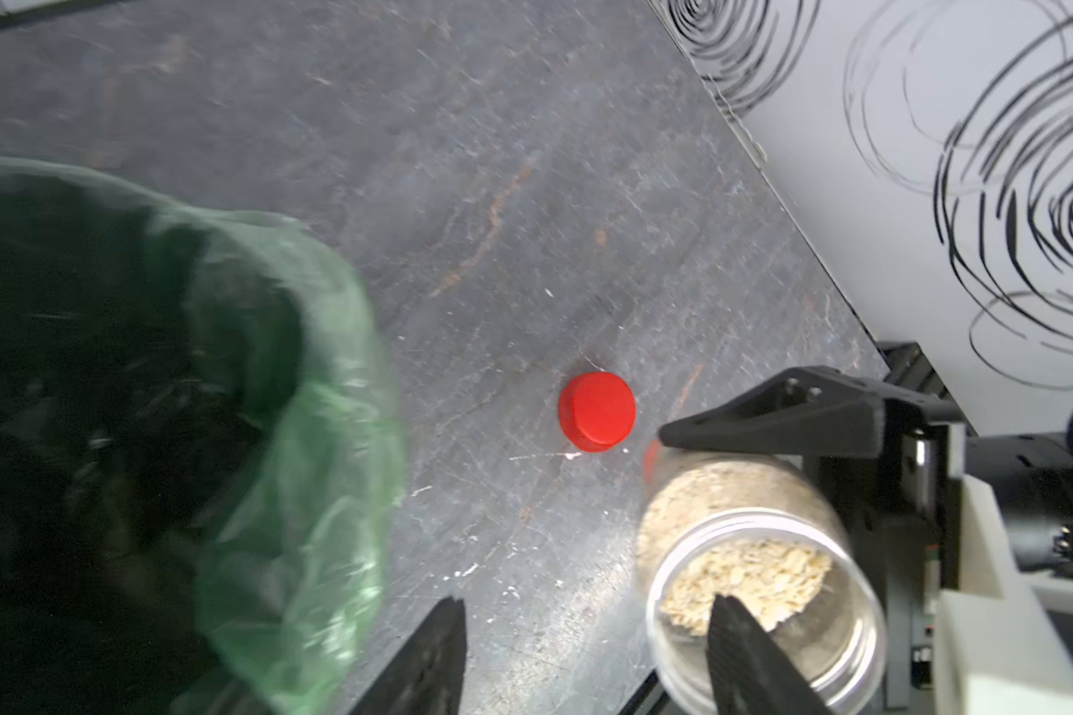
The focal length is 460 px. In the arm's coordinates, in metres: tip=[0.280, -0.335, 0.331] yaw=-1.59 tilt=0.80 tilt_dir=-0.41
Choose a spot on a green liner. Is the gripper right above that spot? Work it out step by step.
Green liner: pixel (312, 375)
Where the gripper would land: (446, 512)
Offset right in the image ≈ -0.068 m
Offset up in the image ≈ 0.057 m
Image right, in the arm's axes = (cos(yaw), sin(yaw)) = (cos(-1.59), sin(-1.59)) = (-0.019, -1.000)
Image up, in the arm's axes = (-sin(yaw), cos(yaw)) = (1.000, -0.019)
Move = offset right × image right + offset up × image up = -0.068 × (-0.019, -1.000) + 0.057 × (1.000, -0.019) = (0.058, 0.067) m
New position = tip + move = (0.280, -0.335) + (0.058, 0.067) = (0.338, -0.268) m
Length of the move = √(0.058² + 0.067²) = 0.089 m
Lined up (within 0.02 m)? 0.089 ≥ 0.02, so no
